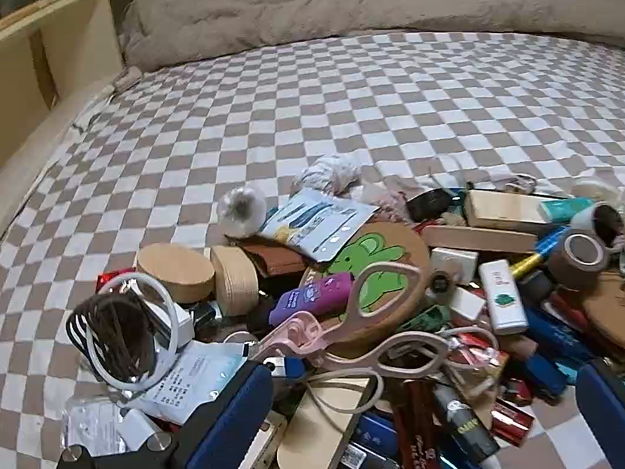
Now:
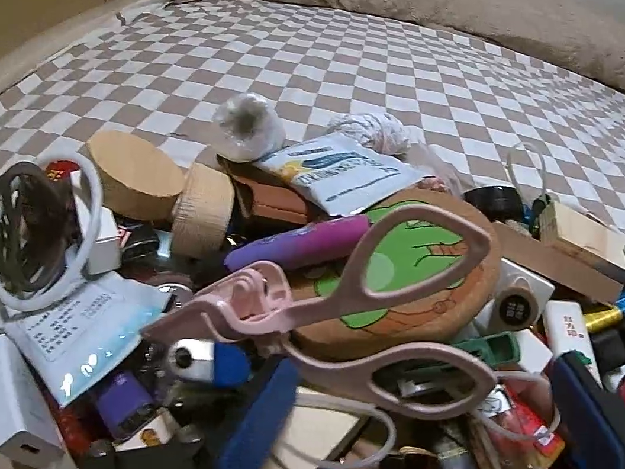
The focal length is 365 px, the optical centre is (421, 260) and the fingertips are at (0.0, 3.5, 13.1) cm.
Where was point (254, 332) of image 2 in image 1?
[307, 352]
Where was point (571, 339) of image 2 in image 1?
[499, 287]
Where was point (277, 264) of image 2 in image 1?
[308, 312]
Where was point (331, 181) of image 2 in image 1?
[312, 235]
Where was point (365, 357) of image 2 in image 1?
[371, 350]
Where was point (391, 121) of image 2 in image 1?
[340, 159]
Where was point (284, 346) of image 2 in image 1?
[325, 356]
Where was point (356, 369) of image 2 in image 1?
[368, 358]
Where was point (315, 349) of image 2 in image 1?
[342, 352]
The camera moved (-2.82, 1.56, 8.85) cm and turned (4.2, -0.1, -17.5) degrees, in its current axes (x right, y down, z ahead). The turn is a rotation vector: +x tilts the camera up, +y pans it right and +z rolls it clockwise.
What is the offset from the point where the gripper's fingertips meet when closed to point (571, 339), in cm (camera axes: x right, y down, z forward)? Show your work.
In image 1: (499, 287)
Lens distortion: too large to triangulate
Depth by eye ≈ 16.4 cm
Right of the camera ≈ 7.3 cm
Down from the camera ≈ 3.9 cm
From the fingertips = (right, down, depth) - fingertips = (7.3, 3.9, 16.4) - (0.0, 3.5, 13.1) = (7.3, 0.4, 3.3) cm
Between the fingers? no
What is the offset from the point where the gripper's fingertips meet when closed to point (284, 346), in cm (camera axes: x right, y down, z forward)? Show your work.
In image 1: (325, 356)
Lens distortion: too large to triangulate
Depth by eye ≈ 11.2 cm
Right of the camera ≈ -4.5 cm
Down from the camera ≈ 2.8 cm
From the fingertips = (right, down, depth) - fingertips = (-4.5, 2.8, 11.2) - (0.0, 3.5, 13.1) = (-4.5, -0.7, -1.9) cm
Between the fingers? maybe
